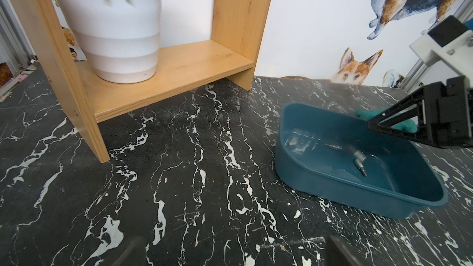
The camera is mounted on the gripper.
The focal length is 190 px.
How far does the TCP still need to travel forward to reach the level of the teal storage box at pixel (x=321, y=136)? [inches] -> 11.4
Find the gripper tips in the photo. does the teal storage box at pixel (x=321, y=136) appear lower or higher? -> higher
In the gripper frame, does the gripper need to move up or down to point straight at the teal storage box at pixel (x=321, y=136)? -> down
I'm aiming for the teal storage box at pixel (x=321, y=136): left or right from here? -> right
